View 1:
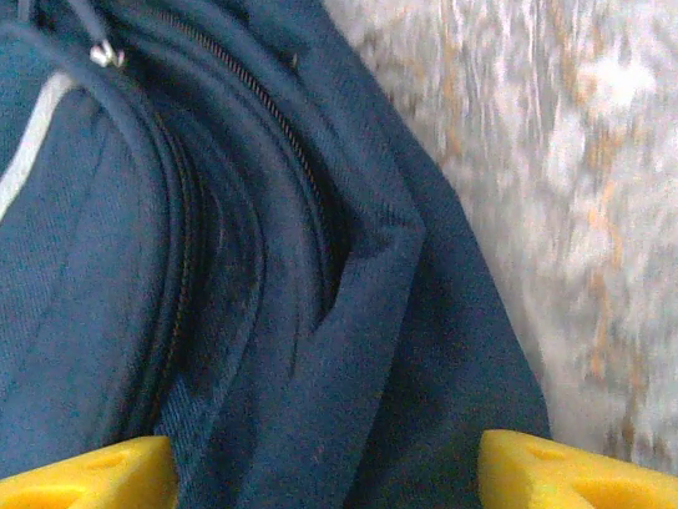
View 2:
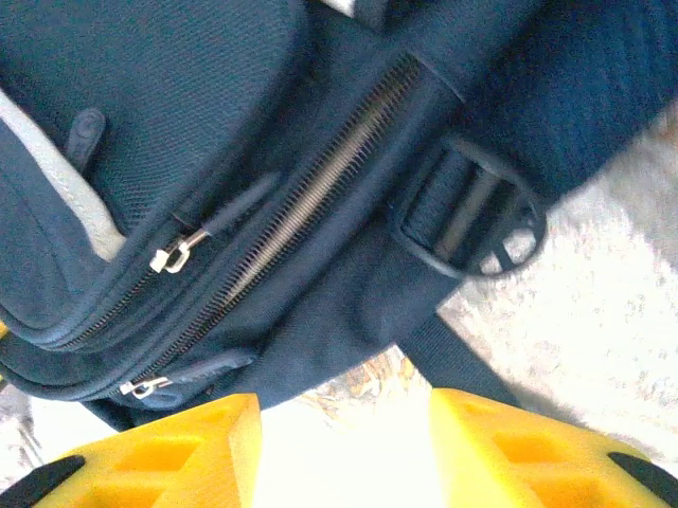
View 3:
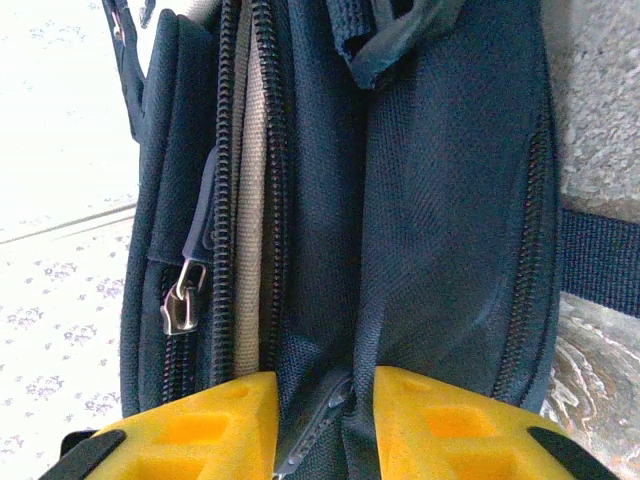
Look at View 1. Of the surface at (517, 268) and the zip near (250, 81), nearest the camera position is the surface at (517, 268).
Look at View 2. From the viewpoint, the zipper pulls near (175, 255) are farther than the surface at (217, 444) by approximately 7 cm.
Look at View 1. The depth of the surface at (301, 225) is 12 cm.
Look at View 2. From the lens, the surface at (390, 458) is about 19 cm away.
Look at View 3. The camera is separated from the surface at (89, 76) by 44 cm.
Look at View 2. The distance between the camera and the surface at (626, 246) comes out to 12 cm.
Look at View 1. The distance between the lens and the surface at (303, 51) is 13 cm.
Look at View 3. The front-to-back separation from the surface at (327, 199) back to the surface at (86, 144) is 45 cm.
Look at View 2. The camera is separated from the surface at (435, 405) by 9 cm.
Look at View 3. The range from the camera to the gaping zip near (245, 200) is 9 cm.
